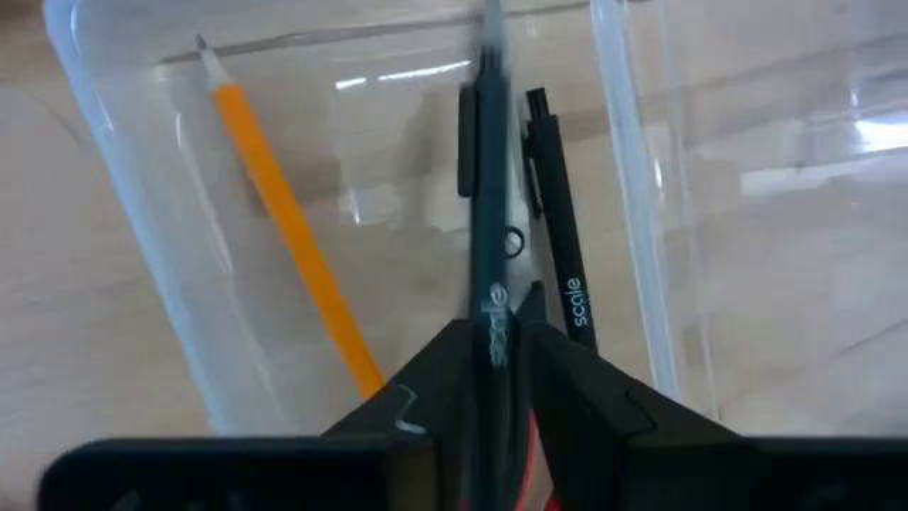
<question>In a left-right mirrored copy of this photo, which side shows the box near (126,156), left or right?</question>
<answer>right</answer>
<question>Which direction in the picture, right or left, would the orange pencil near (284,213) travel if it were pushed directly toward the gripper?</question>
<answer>right</answer>
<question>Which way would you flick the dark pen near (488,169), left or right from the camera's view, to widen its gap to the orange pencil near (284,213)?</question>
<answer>right</answer>
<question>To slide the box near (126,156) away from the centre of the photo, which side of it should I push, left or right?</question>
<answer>right</answer>
